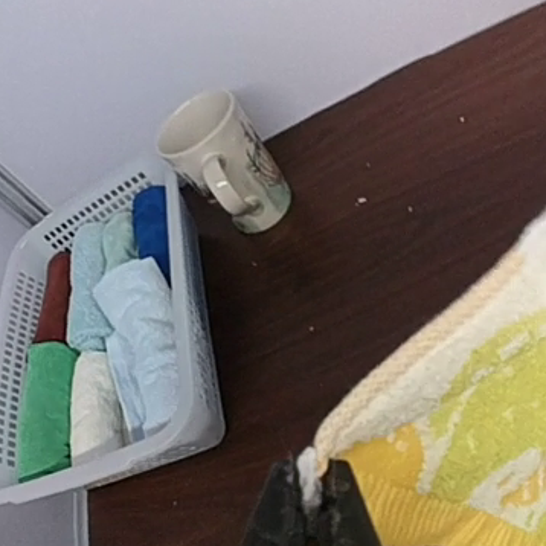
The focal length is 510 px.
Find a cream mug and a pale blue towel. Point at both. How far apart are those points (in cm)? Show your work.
Cream mug: at (209, 142), depth: about 44.7 cm
Pale blue towel: at (87, 328), depth: about 46.8 cm
Difference across the image: about 21.9 cm
Depth difference = 46.8 - 44.7 = 2.1 cm
Straight-line distance = sqrt(difference across the image^2 + depth difference^2) = sqrt(21.9^2 + 2.1^2) = 22.0 cm
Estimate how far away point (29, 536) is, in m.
0.387
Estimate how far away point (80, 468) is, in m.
0.325
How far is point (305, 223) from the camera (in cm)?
52.9
